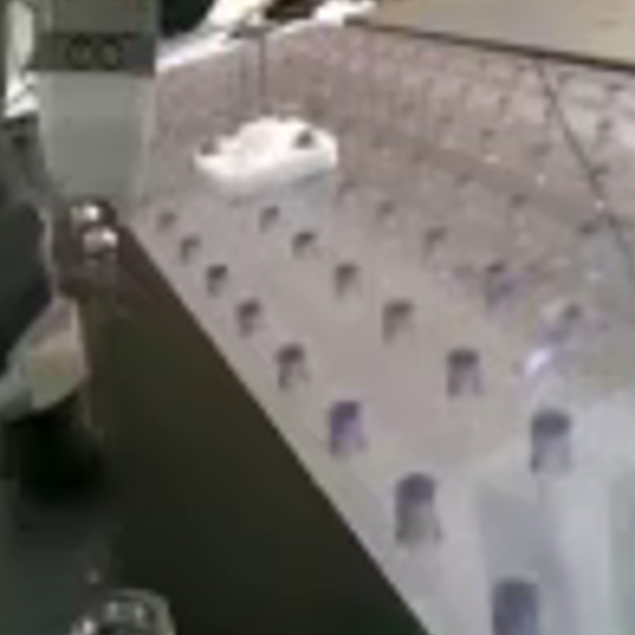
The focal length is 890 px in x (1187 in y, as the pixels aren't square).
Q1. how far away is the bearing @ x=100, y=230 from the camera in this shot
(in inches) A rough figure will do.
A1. 9

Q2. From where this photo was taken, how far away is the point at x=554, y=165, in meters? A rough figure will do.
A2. 0.25

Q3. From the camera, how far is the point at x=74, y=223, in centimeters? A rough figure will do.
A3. 25

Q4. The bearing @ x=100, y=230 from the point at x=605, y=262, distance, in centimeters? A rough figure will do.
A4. 13

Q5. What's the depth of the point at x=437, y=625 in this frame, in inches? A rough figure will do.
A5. 5

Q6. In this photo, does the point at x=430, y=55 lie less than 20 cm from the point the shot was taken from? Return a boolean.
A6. False

